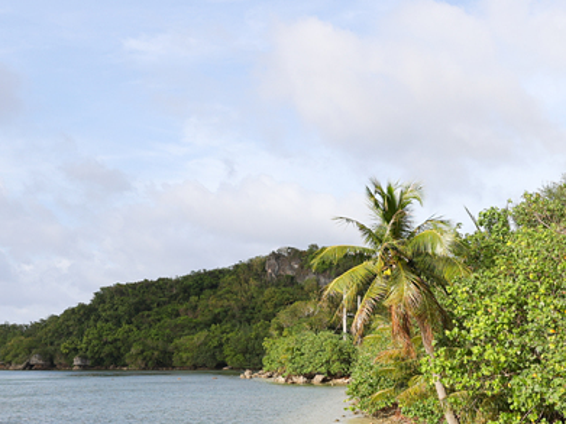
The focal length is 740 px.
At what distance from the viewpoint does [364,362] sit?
32.8 m

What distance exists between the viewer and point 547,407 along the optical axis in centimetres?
1498

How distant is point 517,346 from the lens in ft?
48.8

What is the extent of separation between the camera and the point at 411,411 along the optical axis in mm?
22482

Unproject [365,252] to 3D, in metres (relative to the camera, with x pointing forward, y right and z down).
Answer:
(22.05, 2.48, 1.21)

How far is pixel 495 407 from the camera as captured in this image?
62.2 feet

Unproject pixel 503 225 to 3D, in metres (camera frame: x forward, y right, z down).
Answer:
(19.84, 6.03, 0.33)

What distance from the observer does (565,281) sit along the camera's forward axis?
562 inches

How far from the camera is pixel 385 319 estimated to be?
2805cm

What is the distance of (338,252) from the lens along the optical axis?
72.6 feet

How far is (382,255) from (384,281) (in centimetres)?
77

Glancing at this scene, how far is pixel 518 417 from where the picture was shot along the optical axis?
45.8ft

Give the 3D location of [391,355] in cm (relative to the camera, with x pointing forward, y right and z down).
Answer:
(2544, 379, 500)
